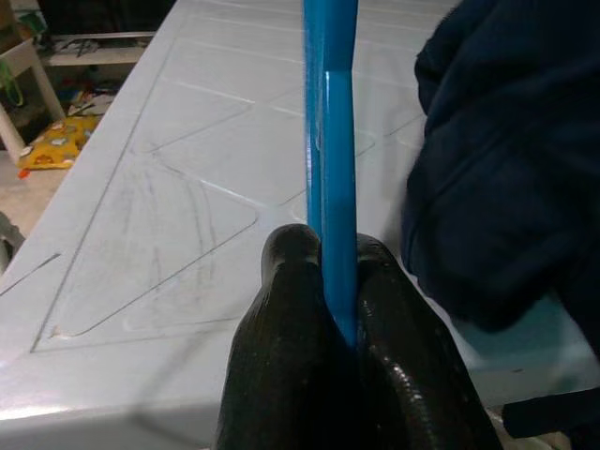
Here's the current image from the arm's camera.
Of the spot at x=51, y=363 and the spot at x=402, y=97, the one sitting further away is the spot at x=402, y=97.
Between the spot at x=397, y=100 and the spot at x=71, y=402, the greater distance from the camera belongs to the spot at x=397, y=100.
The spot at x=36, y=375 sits 5.1 inches from the camera.
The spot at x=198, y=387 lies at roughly 5.0 inches from the camera.
